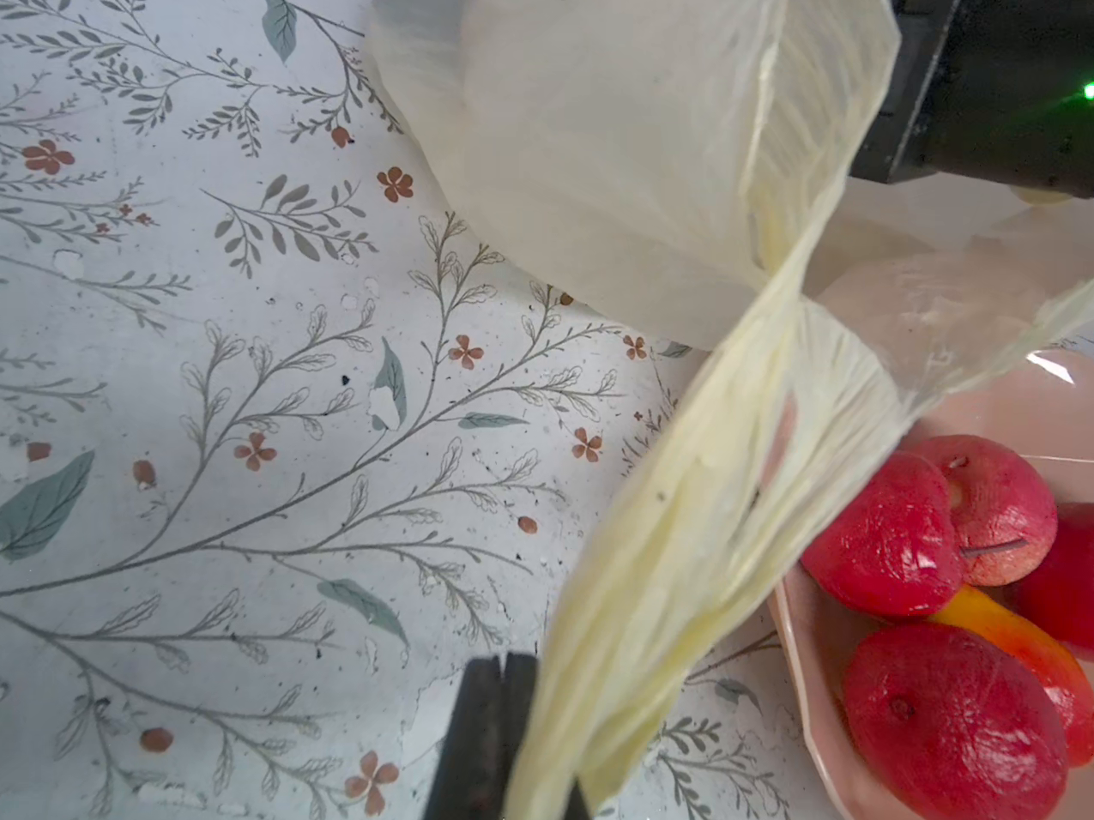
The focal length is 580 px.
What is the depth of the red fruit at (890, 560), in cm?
20.7
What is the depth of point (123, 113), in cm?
22.5
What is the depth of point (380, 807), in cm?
17.5
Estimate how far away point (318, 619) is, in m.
0.187
